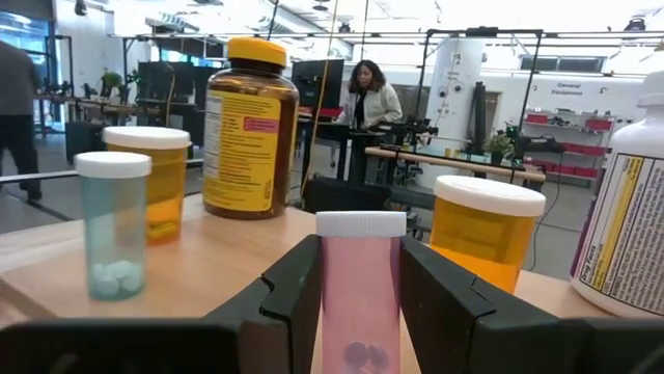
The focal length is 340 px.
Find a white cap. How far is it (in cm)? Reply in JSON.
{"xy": [361, 224], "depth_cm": 9.7}
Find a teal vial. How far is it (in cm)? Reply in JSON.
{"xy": [112, 222], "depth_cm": 13.9}
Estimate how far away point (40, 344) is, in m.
0.04
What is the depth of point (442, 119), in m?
4.08
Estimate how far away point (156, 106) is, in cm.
449.2
